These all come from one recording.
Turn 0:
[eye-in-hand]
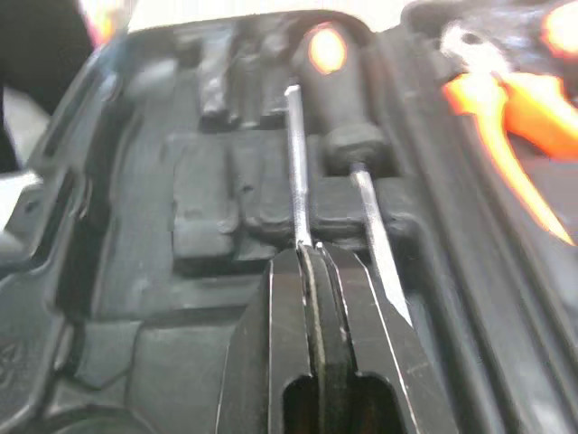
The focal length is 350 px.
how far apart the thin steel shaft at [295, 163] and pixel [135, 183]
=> ~8.0 cm.
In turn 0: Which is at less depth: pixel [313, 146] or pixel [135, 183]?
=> Pixel [313, 146].
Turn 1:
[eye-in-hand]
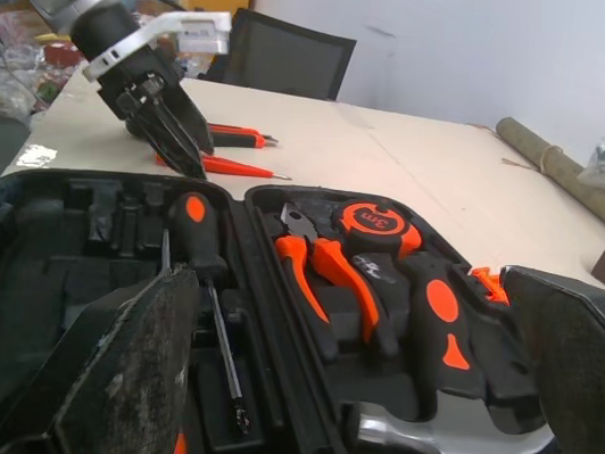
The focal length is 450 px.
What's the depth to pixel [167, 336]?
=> ~7.9 cm.
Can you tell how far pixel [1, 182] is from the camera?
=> ~26.5 cm.
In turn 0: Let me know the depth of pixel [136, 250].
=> ~13.4 cm.
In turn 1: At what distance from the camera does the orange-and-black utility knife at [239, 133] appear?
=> ~48.0 cm.
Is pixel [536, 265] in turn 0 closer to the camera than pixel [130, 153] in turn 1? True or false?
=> True.
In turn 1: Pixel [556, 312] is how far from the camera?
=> ~7.5 cm.
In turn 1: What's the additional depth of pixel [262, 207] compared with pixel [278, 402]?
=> ~15.0 cm.
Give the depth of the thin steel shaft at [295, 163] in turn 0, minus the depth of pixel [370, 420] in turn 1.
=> -5.1 cm.
